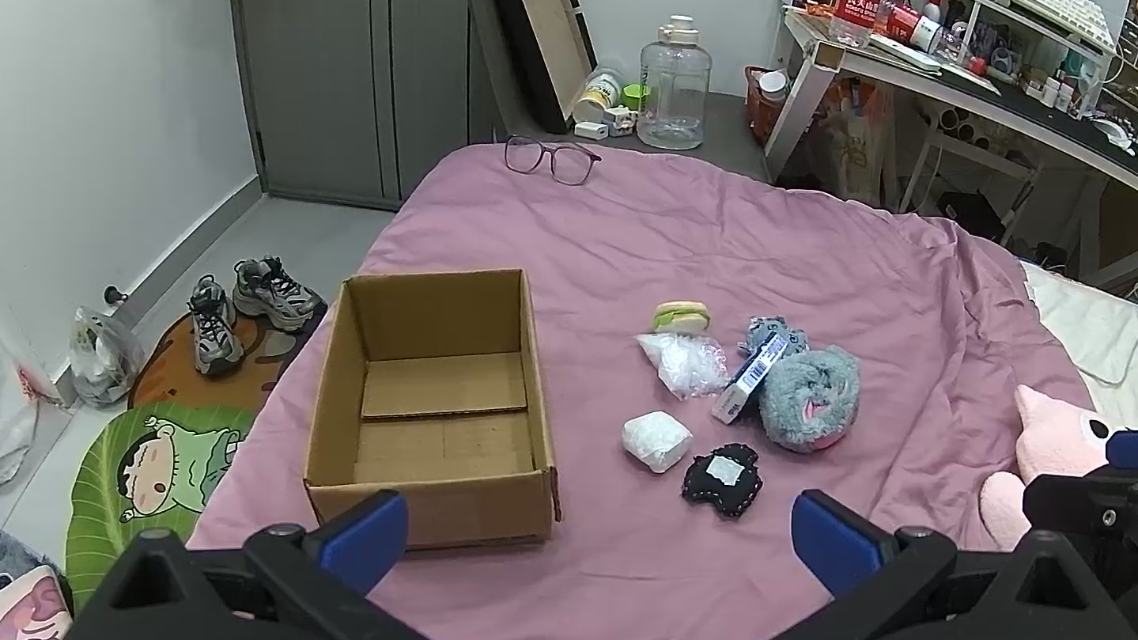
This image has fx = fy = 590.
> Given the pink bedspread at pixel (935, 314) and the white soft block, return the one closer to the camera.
The white soft block.
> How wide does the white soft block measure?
0.049 m.
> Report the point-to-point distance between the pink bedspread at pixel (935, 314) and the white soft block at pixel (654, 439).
0.427 m.
